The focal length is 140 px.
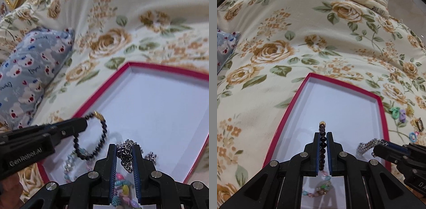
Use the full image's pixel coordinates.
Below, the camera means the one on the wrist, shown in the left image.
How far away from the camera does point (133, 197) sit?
0.444ft

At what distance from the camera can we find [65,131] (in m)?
0.157

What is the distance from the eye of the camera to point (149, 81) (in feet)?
0.855

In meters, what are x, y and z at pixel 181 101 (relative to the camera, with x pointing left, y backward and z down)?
(-0.121, -0.194, -0.006)

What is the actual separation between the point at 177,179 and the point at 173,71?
182 mm

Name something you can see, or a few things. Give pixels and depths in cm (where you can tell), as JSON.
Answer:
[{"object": "dark bead bracelet", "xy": [103, 133]}, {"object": "bear-print pillow", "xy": [35, 71], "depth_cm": 53.6}, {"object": "colourful charm bracelet", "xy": [127, 203]}, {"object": "pastel bead bracelet", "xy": [69, 165]}, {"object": "silver chain", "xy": [127, 156]}]

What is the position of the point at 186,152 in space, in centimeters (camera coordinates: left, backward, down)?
(-10.0, -14.0, 5.9)

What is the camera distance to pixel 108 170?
82 millimetres

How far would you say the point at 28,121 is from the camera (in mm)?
506

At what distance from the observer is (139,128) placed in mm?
203

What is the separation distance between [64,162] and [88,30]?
520 millimetres

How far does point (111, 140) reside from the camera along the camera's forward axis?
0.214 m

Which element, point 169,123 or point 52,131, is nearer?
point 52,131

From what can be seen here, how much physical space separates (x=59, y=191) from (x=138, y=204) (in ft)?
0.369

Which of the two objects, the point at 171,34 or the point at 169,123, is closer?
the point at 169,123

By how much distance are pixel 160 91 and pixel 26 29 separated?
0.852 metres

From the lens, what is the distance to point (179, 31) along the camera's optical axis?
33.5 cm

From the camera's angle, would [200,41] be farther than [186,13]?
No
